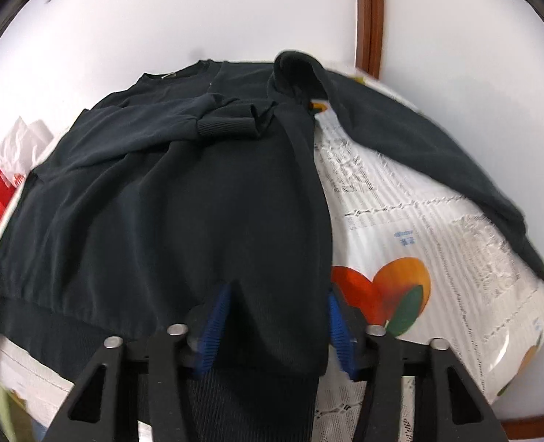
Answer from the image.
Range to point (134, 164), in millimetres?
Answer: 178 mm.
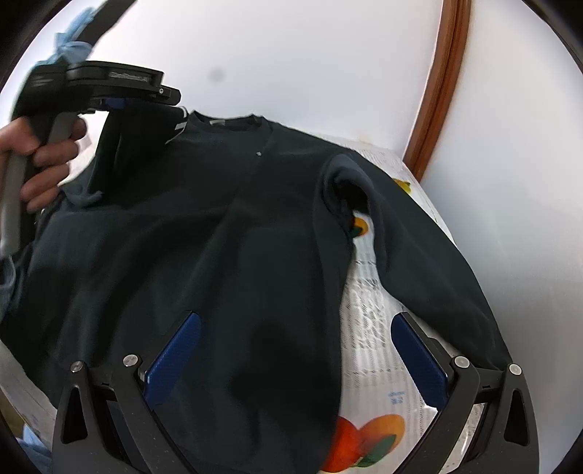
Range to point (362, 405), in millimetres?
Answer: 134 mm.
